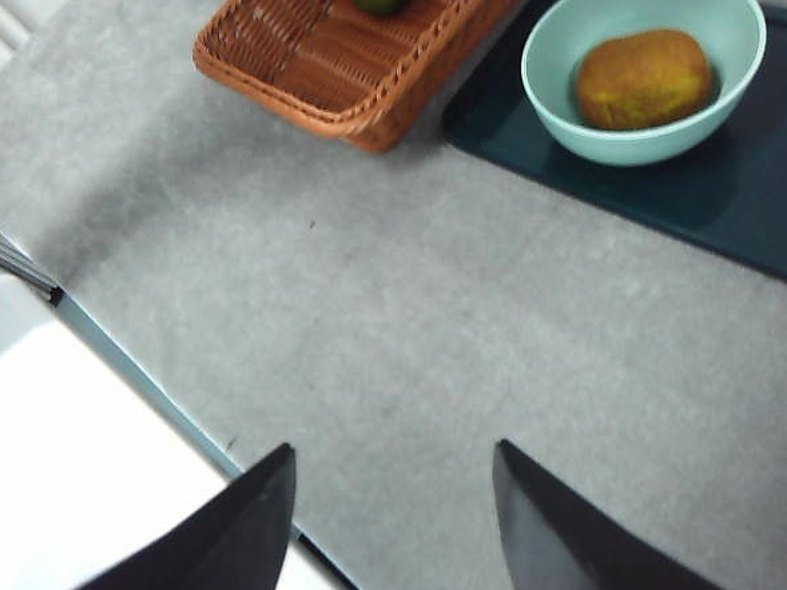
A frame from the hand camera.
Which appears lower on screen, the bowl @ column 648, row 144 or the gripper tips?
the gripper tips
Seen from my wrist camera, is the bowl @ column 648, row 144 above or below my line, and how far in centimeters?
4.3 centimeters up
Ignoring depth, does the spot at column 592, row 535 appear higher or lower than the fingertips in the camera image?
lower
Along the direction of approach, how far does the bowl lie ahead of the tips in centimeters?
21.2 centimeters
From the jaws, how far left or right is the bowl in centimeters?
12.9 centimeters right
